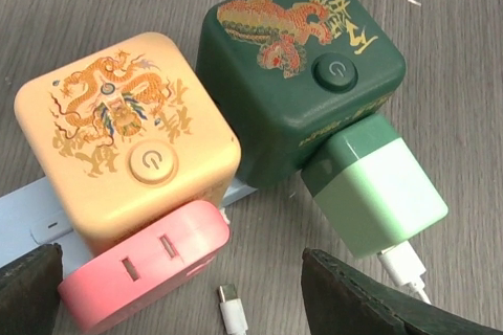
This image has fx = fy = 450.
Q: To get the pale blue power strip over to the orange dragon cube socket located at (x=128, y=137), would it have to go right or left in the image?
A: right
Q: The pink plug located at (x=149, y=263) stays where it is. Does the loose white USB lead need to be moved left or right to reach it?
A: left
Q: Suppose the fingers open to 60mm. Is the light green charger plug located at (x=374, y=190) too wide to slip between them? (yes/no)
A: no
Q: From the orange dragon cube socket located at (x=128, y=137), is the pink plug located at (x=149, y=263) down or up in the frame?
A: down
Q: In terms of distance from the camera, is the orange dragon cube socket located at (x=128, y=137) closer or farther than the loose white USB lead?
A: closer
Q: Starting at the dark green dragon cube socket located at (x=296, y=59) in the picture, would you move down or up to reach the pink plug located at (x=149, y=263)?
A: down
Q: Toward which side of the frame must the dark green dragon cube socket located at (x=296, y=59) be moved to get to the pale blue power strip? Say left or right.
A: left
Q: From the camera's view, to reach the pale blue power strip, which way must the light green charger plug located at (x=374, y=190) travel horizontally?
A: left
